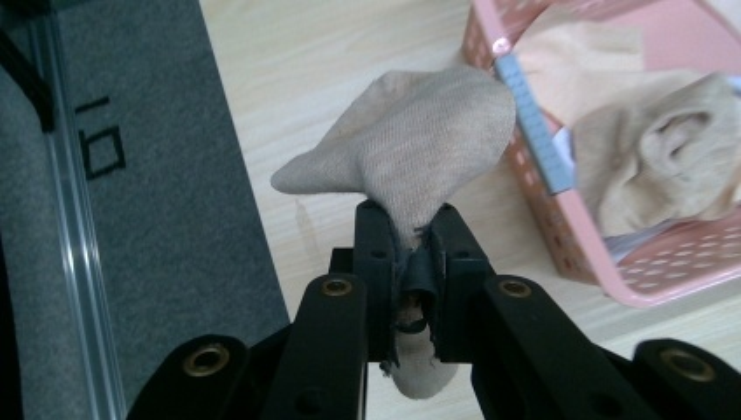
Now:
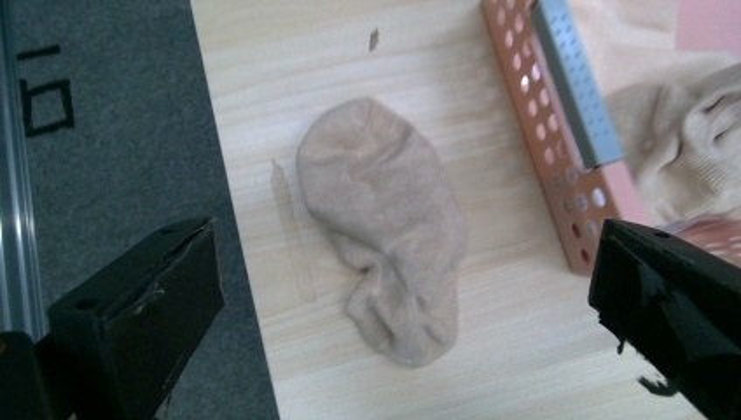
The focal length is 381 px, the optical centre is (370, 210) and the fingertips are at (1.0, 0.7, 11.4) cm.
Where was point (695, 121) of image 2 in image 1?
[650, 141]
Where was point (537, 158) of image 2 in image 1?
[521, 179]
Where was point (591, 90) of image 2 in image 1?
[543, 133]
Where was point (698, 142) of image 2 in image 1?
[653, 160]
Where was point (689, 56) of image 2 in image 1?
[653, 77]
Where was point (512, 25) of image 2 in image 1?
[486, 68]
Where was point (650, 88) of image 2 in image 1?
[614, 112]
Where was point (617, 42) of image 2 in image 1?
[588, 69]
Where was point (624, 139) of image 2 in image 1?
[597, 157]
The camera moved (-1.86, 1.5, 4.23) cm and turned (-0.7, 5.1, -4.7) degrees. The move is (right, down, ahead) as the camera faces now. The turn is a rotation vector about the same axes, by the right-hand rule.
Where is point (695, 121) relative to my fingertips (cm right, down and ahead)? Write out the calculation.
Same point in image 1: (650, 141)
Lens distortion: small
With the camera's turn undone = (650, 141) rotated by (0.7, -5.1, 4.7) degrees = (606, 161)
Shift in x = 606 - 695 = -89 px
Pixels from centre = 606 - 370 = 236 px
Depth = (focal length * move right - pixels from centre * move ahead) / shift = (381 * (-1.86) - 236 * 4.23) / (-89) = (-708.66 - 998.28) / (-89) = -1706.94 / (-89) = 19.2 cm
Right of the camera: about 16.6 cm
Down from the camera: about -4.5 cm
From the fingertips = (right, down, depth) - fingertips = (16.6, -4.5, 19.2) - (1.0, 0.7, 11.4) = (15.6, -5.2, 7.8) cm
Between the fingers? no
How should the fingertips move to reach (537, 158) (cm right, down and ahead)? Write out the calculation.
Same point in image 1: (521, 179)
Lens distortion: small
With the camera's turn undone = (521, 179) rotated by (0.7, -5.1, 4.7) degrees = (485, 186)
Shift in x = 485 - 537 = -52 px
Pixels from centre = 485 - 370 = 115 px
Depth = (focal length * move right - pixels from centre * move ahead) / shift = (381 * (-1.86) - 115 * 4.23) / (-52) = (-708.66 - 486.45) / (-52) = -1195.11 / (-52) = 23.0 cm
Right of the camera = (x - centre x) * depth / focal length = (537 - 370) * 23.0 / 381 = 10.1 cm
Down from the camera = (y - centre y) * depth / focal length = (158 - 210) * 23.0 / 381 = -3.1 cm
From the fingertips = (right, down, depth) - fingertips = (10.1, -3.1, 23.0) - (1.0, 0.7, 11.4) = (9.1, -3.8, 11.6) cm
Between the fingers? no
